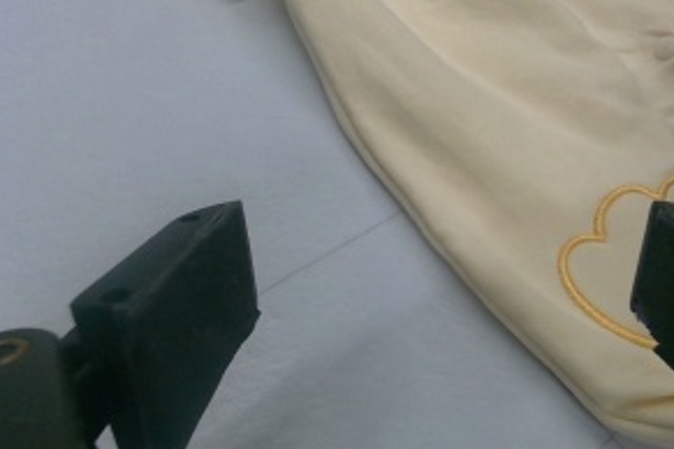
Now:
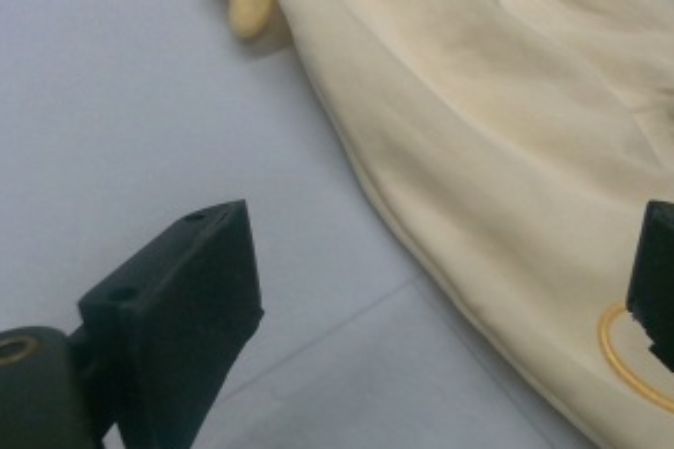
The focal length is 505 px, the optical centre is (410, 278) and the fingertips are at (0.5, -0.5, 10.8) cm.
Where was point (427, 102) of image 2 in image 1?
[409, 41]
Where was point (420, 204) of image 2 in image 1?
[394, 138]
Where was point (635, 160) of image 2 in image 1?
[611, 101]
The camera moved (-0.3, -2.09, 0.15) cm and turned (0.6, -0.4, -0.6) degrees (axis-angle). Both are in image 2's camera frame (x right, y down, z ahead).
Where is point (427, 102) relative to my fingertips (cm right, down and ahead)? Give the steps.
Same point in image 1: (409, 41)
Lens distortion: small
Without the rotation = (409, 41) rotated by (-0.6, 0.4, 0.6) degrees = (415, 47)
Parallax in y = 47 − 102 = -55 px
Pixels from centre = 47 − 278 = -231 px
Depth = (focal length × move down − pixels from centre × move ahead) / parallax = (505 × (-2.09) − (-231) × 0.15) / (-55) = (-1055.45 − (-34.65)) / (-55) = -1020.8 / (-55) = 18.6 cm
Right of the camera = (x − centre x) × depth / focal length = (427 − 410) × 18.6 / 505 = 0.6 cm
Down from the camera = (y − centre y) × depth / focal length = (102 − 278) × 18.6 / 505 = -6.5 cm
From the fingertips = (right, down, depth) − fingertips = (0.6, -6.5, 18.6) − (0.5, -0.5, 10.8) = (0.1, -6.0, 7.8) cm
Would closing now pinch that exact spot? no
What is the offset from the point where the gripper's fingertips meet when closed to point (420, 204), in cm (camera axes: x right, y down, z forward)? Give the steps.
Same point in image 1: (394, 138)
Lens distortion: small
Without the rotation = (394, 138) rotated by (-0.6, 0.4, 0.6) degrees = (399, 144)
Parallax in y = 144 − 204 = -60 px
Pixels from centre = 144 − 278 = -134 px
Depth = (focal length × move down − pixels from centre × move ahead) / parallax = (505 × (-2.09) − (-134) × 0.15) / (-60) = (-1055.45 − (-20.1)) / (-60) = -1035.35 / (-60) = 17.3 cm
Right of the camera = (x − centre x) × depth / focal length = (420 − 410) × 17.3 / 505 = 0.3 cm
Down from the camera = (y − centre y) × depth / focal length = (204 − 278) × 17.3 / 505 = -2.5 cm
From the fingertips = (right, down, depth) − fingertips = (0.3, -2.5, 17.3) − (0.5, -0.5, 10.8) = (-0.2, -2.0, 6.5) cm
Would closing now pinch that exact spot? no
